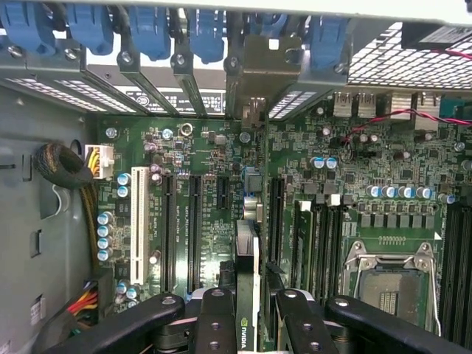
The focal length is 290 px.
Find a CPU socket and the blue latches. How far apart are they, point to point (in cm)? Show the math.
CPU socket: at (387, 276), depth ≈ 23.1 cm
Blue latches: at (207, 30), depth ≈ 9.6 cm
Offset across the image ≈ 18.3 cm
Depth offset = 23.1 − 9.6 = 13.5 cm
Total distance = √(offset across the image² + depth offset²) = √(18.3² + 13.5²) = 22.7 cm
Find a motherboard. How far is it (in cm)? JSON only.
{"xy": [354, 169], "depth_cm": 22.5}
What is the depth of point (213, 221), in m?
0.224
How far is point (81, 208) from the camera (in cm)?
20.9
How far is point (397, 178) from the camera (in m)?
0.227
